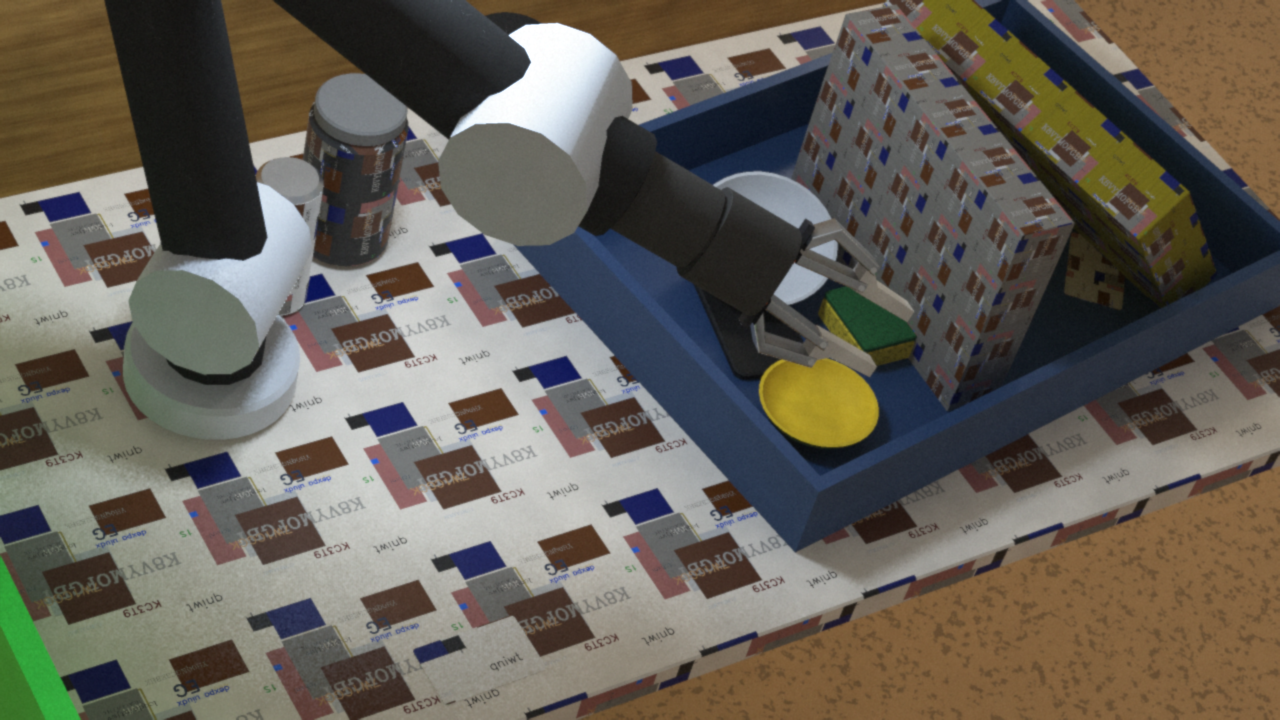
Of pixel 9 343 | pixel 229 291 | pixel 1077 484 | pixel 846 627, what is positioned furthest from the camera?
pixel 846 627

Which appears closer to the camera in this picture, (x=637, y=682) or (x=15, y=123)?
(x=637, y=682)

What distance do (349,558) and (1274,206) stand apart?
6.951 feet

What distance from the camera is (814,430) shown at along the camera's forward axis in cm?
209.0

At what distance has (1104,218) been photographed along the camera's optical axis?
2164 mm

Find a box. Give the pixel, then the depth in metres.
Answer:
(931, 201), 2.093 metres

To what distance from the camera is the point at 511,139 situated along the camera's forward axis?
1639mm

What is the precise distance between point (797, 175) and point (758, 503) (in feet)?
1.238

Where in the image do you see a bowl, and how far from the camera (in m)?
[819,403], 2.112 m

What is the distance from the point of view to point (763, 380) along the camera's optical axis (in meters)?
2.092

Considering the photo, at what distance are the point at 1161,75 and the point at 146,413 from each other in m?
2.249

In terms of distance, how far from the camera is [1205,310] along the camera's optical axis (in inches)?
87.14

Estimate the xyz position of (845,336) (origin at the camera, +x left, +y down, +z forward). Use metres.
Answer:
(-0.175, -0.020, 2.157)

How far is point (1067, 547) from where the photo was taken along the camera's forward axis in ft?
10.232

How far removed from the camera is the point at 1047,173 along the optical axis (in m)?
2.225

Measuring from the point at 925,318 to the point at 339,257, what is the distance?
19.45 inches

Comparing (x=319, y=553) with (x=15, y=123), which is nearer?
(x=319, y=553)

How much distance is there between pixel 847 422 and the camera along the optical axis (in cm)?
210.3

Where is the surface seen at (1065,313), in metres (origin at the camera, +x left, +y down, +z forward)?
(-0.379, -0.041, 2.257)
